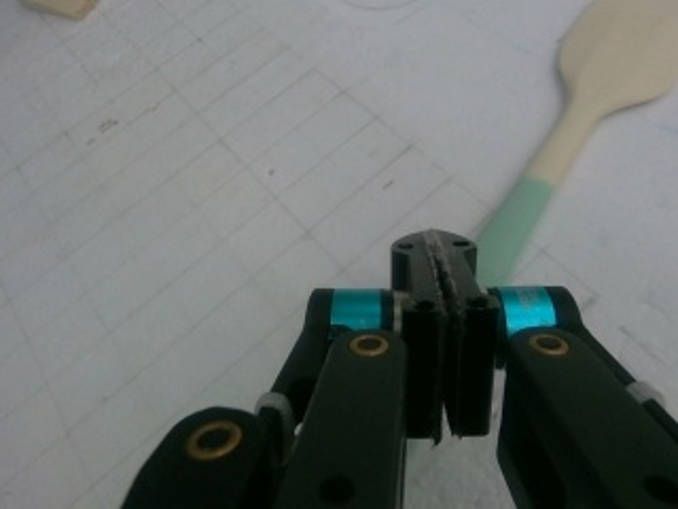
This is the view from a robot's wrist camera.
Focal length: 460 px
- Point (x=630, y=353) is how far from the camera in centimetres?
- 11.7 cm
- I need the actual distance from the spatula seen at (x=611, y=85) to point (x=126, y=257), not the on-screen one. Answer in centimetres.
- 18.2 cm
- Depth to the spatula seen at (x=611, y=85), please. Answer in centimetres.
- 15.2 cm
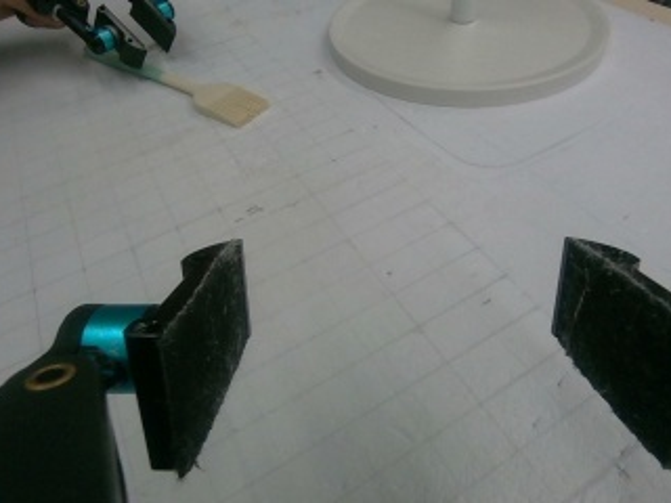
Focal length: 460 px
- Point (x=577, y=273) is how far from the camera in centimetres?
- 9.2 cm
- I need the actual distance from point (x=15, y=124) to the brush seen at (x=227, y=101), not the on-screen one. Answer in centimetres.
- 15.7 cm
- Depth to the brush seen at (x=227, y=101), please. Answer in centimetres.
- 31.1 cm
